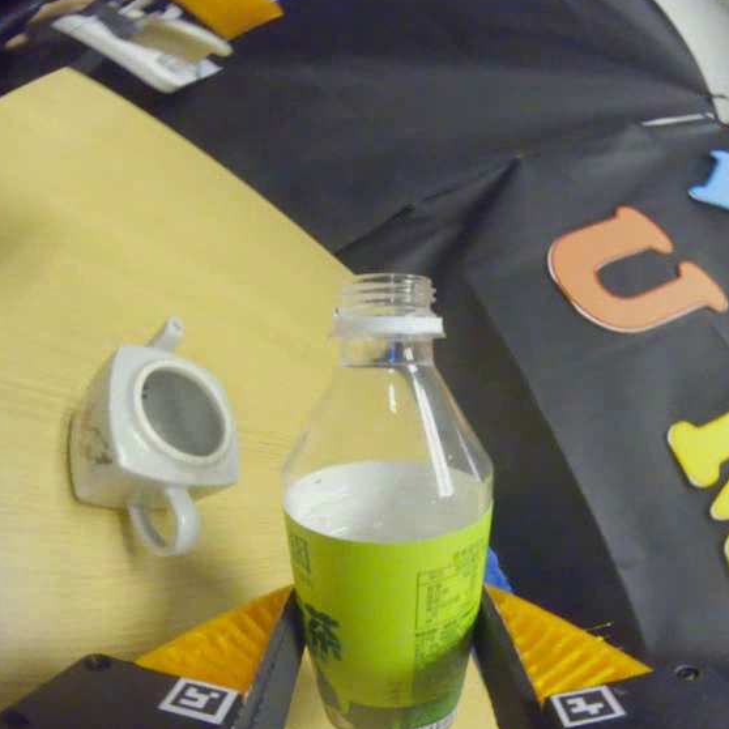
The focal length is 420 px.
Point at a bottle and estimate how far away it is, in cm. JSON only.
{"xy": [386, 467], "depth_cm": 10.1}
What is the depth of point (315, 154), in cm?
76.8
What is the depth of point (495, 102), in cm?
72.9
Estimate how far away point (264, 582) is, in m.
0.236
